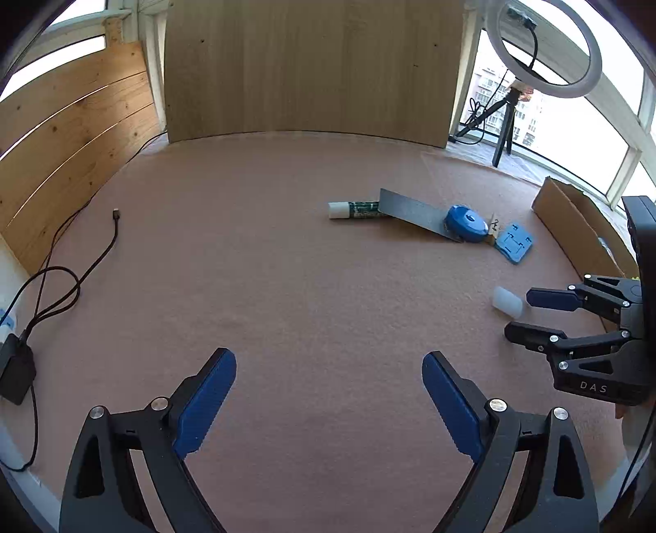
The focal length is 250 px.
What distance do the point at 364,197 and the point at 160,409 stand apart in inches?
10.40

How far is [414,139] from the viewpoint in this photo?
0.401 metres

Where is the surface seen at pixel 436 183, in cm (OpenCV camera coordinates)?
(14.6, -13.3, 30.8)

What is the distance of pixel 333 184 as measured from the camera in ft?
0.927

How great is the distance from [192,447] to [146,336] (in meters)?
0.134

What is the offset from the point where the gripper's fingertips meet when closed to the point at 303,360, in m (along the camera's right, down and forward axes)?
(-0.017, 0.017, 0.025)

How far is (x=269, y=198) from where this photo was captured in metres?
0.258

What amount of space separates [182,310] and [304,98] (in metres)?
0.393

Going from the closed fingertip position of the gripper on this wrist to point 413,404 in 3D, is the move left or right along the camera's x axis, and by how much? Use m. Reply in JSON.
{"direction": "right", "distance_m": 0.053}

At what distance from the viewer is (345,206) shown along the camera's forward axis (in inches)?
9.17

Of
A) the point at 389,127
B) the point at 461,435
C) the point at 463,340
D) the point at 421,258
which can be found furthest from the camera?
the point at 389,127

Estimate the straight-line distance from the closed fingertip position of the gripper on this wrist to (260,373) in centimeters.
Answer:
5.3

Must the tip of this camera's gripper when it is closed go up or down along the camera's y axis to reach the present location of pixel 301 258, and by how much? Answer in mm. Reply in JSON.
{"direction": "up", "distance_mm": 52}

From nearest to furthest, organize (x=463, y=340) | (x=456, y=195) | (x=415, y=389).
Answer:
(x=415, y=389), (x=463, y=340), (x=456, y=195)

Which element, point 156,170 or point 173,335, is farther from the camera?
point 156,170

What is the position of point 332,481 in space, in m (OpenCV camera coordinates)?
(0.001, 0.114, 0.109)

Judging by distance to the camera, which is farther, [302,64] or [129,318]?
[302,64]

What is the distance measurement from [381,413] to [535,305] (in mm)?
179

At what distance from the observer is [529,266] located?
0.224 metres

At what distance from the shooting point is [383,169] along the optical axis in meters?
0.315

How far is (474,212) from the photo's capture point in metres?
0.246

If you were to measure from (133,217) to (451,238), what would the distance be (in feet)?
1.221

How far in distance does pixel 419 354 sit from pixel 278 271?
4.87 inches

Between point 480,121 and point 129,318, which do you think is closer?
point 129,318

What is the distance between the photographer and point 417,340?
6.58 inches

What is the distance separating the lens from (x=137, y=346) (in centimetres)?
14.6

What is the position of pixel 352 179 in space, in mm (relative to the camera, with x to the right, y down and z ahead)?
(28, -122, 292)
